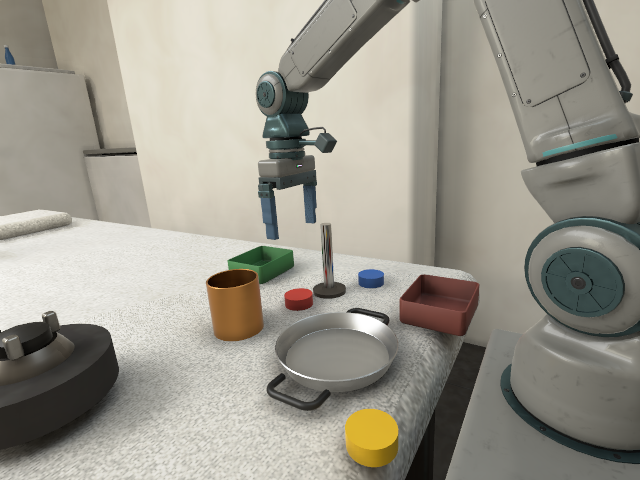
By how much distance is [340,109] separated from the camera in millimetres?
1456

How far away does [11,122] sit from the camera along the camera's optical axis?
2433mm

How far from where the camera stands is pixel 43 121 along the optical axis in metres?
2.58

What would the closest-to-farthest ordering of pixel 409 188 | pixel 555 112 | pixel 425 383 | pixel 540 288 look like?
pixel 555 112 → pixel 540 288 → pixel 425 383 → pixel 409 188

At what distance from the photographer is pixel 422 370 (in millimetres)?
527

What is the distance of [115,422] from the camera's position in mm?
448

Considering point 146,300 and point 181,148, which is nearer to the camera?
point 146,300

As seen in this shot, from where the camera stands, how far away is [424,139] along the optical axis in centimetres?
143.0

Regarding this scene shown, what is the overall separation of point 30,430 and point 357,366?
387 millimetres

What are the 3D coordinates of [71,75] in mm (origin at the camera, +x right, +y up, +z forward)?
(-1838, 1217, 2704)

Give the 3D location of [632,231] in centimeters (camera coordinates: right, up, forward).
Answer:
(26.2, 0.7, 30.6)

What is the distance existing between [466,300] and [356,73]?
1.03 meters

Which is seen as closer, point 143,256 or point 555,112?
point 555,112

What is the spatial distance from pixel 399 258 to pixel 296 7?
1.08 m

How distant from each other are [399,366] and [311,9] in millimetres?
1395

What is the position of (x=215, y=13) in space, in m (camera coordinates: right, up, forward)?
(-0.471, 1.021, 1.647)

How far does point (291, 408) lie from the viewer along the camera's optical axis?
45.3 centimetres

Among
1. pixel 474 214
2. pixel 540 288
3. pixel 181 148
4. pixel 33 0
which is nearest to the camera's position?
pixel 540 288

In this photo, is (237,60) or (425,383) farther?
(237,60)

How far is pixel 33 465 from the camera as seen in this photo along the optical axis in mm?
394

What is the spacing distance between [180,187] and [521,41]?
2021 mm

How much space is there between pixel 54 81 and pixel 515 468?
11.044 feet

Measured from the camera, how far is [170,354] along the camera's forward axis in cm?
58.3
